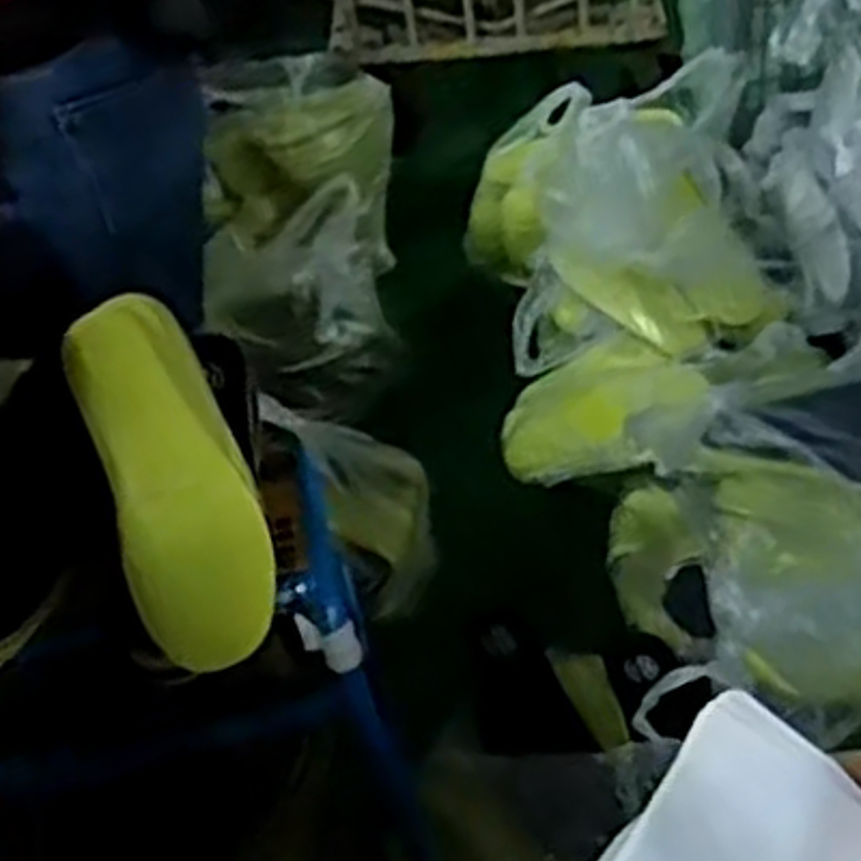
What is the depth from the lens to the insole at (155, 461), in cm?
98.6
